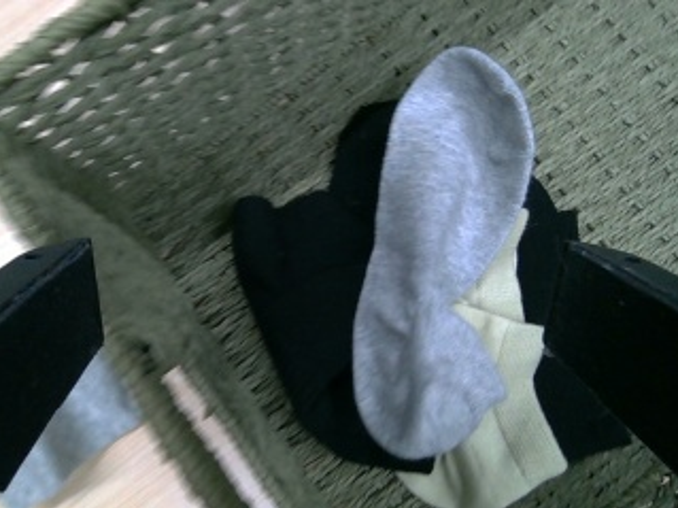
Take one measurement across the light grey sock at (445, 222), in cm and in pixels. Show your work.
Real size ≈ 15.2 cm
Endpoints: (418, 457), (466, 50)
Size in pixels = sqrt((466 - 418)^2 + (457 - 50)^2) = 410 px
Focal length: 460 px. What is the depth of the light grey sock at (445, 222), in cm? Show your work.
Distance from the camera = focal length * real size / size in pixels = 460 * 15.2 / 410 = 17.1 cm
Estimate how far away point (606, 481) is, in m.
0.209
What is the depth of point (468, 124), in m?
0.188
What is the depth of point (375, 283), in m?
0.189
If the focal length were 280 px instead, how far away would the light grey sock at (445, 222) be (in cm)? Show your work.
Distance from the camera = focal length * real size / size in pixels = 280 * 15.2 / 410 = 10.4 cm
